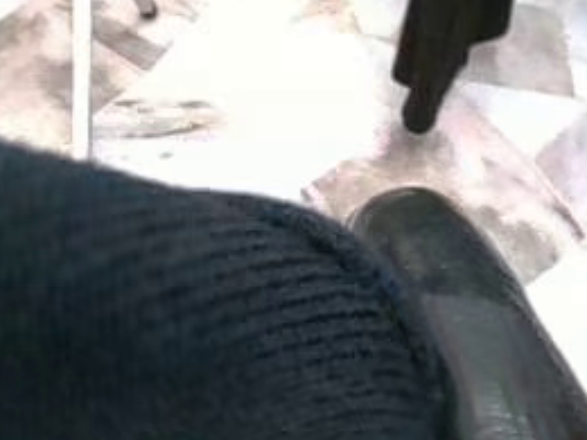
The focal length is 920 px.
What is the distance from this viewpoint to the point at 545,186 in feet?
3.743

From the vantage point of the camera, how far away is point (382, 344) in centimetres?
5.9

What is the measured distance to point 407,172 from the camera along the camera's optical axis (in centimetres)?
115.4

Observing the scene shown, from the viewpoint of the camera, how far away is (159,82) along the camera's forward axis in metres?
1.292

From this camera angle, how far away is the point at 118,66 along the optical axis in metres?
1.317

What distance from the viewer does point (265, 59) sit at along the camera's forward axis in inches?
52.53

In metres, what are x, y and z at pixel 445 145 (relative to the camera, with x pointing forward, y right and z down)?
(1.196, 0.191, -0.092)

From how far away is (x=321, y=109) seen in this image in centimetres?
125.0

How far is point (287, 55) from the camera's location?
4.412ft

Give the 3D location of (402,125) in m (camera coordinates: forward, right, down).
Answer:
(1.227, 0.140, -0.121)

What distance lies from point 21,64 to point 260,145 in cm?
39.9

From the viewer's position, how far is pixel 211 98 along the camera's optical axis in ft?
4.145

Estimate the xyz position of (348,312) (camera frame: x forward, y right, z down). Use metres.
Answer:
(0.058, 0.003, 0.006)

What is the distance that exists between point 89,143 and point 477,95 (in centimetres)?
53.0
